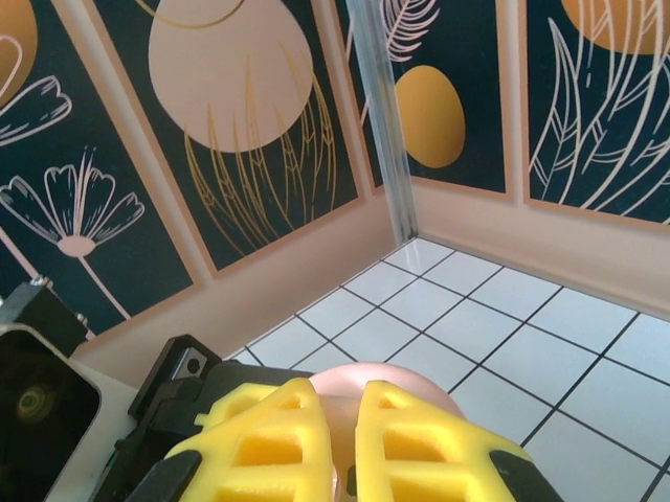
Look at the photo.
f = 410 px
Seen from the camera, of the point at (412,179) and the point at (361,44) the further one is the point at (412,179).
The desk at pixel (501,315) has a depth from the camera of 59.5 centimetres.
The picture puts the point at (115,277) at a depth of 60.1 centimetres.
The point at (641,132) appears at a camera distance of 47.1 centimetres.
